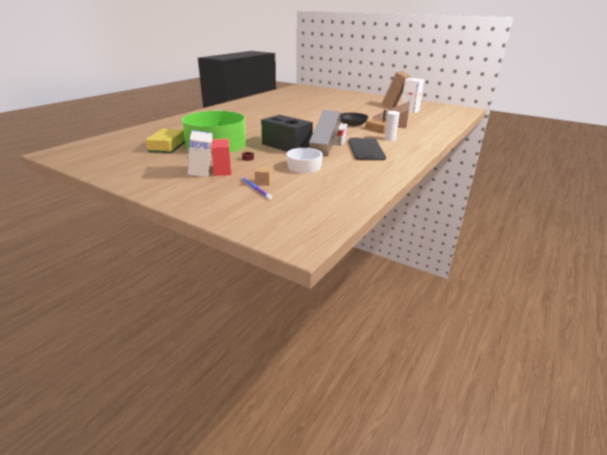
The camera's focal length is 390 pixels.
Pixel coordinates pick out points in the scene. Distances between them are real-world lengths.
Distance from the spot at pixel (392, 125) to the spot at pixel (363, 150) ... 5 inches
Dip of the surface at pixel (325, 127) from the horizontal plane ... 26 deg
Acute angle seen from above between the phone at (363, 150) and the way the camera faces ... 1 deg
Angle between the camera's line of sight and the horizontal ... 30 deg
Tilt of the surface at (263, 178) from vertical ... 0 deg
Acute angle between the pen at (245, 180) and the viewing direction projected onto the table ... 36 deg
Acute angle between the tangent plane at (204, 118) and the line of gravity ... 1 deg
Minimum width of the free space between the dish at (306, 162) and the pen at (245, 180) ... 4 inches
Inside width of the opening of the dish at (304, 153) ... 3 inches
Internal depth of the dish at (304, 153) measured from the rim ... 1 inch
